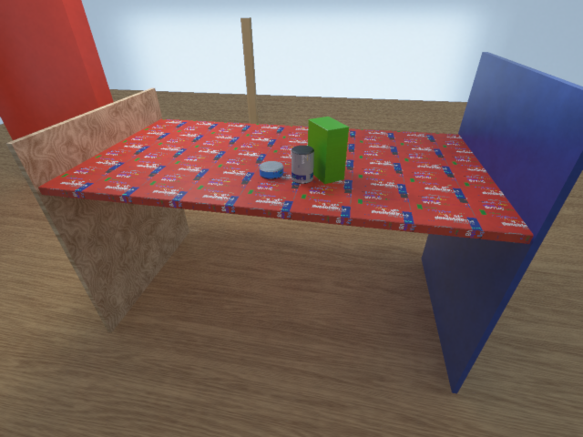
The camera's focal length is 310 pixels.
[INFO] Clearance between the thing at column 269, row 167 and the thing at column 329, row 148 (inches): 3.5
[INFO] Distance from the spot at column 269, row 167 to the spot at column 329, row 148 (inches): 8.6
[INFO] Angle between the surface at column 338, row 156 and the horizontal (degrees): 90
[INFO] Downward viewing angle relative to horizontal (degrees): 34
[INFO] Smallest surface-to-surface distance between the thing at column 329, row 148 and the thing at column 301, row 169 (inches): 0.5
